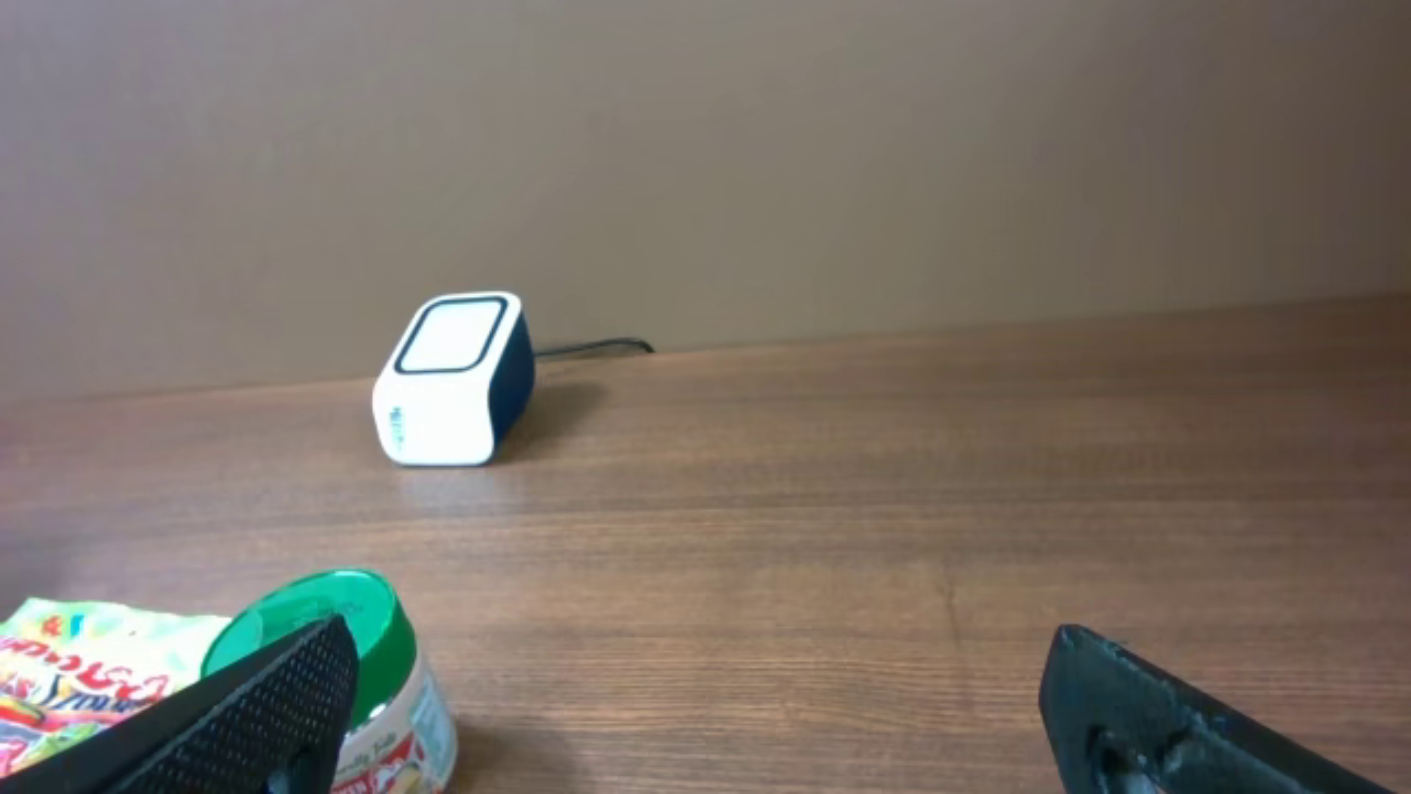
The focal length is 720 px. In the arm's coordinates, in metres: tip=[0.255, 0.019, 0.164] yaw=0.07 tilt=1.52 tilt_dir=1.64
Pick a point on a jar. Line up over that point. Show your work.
Jar: pixel (400, 739)
Where the gripper would land: below the picture
Offset right in the picture ≈ -0.117 m
Offset up in the picture ≈ 0.090 m
Picture right, in the arm's axes = (cos(yaw), sin(yaw)) = (cos(0.07), sin(0.07)) = (0.998, 0.070)
Picture up, in the arm's axes = (-sin(yaw), cos(yaw)) = (-0.070, 0.998)
Move = offset right * picture right + offset up * picture up = -0.117 * (0.998, 0.070) + 0.090 * (-0.070, 0.998) = (-0.123, 0.082) m
Target = tip + move = (0.255, 0.019) + (-0.123, 0.082) = (0.132, 0.101) m
Length of the move = sqrt((-0.123)^2 + 0.082^2) = 0.148 m
Already lined up (within 0.02 m)? 0.148 >= 0.02, so no
